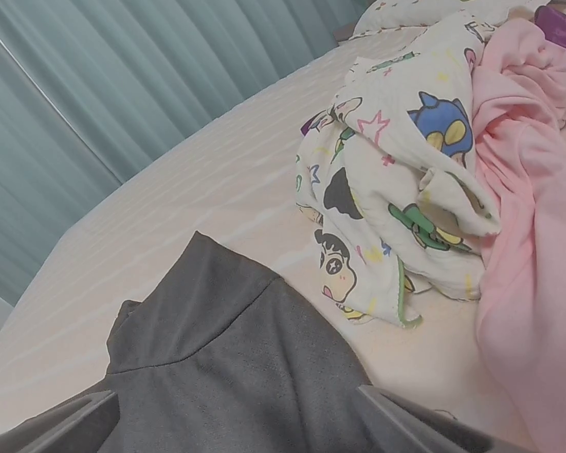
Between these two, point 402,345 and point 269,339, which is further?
point 269,339

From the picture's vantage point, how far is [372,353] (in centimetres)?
13.6

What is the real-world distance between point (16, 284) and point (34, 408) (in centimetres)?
220.2

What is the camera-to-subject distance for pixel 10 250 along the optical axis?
4.226 feet

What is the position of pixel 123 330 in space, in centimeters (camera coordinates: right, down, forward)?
(-15.0, 9.8, 21.1)

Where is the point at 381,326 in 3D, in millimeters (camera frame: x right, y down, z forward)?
(58, 56, 147)

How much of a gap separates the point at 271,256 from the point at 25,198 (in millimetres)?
1824

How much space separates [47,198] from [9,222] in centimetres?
40.9

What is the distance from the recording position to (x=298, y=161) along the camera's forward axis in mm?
252

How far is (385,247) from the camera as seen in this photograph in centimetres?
14.6

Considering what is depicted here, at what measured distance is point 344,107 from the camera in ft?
0.598

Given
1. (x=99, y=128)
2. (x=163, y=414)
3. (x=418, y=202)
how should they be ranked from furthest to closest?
(x=99, y=128) > (x=163, y=414) > (x=418, y=202)

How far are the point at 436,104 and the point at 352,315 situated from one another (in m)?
0.125

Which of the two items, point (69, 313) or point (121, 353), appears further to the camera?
point (69, 313)

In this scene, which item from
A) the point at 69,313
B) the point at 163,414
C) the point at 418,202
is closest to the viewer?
the point at 418,202

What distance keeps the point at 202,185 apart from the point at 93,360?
324mm

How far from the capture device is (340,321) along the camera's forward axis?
0.160 meters

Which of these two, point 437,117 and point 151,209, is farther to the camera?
point 151,209

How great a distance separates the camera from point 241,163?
0.435 m

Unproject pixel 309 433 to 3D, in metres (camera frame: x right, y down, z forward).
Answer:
(0.017, 0.095, 0.104)

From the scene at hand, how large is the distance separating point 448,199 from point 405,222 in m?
0.029

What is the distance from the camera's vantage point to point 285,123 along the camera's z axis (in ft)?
1.607

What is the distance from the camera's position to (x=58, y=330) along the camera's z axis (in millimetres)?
306
